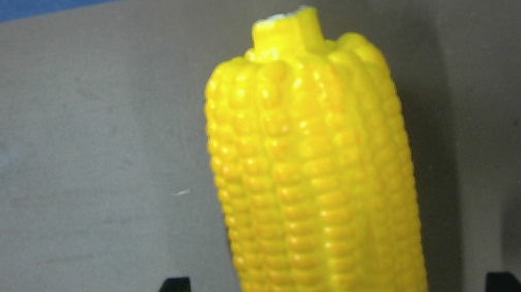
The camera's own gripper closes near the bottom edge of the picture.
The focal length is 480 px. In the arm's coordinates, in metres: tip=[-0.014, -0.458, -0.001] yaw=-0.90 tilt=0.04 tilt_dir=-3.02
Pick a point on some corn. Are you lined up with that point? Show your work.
Corn: at (312, 167)
Spot straight below the gripper: (335, 282)
Error right in the picture ≈ -0.005 m
Error up in the picture ≈ 0.053 m
Picture right, in the arm's axes = (cos(yaw), sin(yaw)) = (cos(-0.90), sin(-0.90)) = (0.622, -0.783)
Picture up, in the arm's axes = (-sin(yaw), cos(yaw)) = (0.783, 0.622)
Move = error right × picture right + error up × picture up = -0.005 × (0.622, -0.783) + 0.053 × (0.783, 0.622) = (0.038, 0.037) m
Goal = tip + move = (-0.014, -0.458) + (0.038, 0.037) = (0.024, -0.421) m
Distance to move = √(0.038² + 0.037²) = 0.053 m
Lined up (within 0.02 m)? 0.053 ≥ 0.02, so no
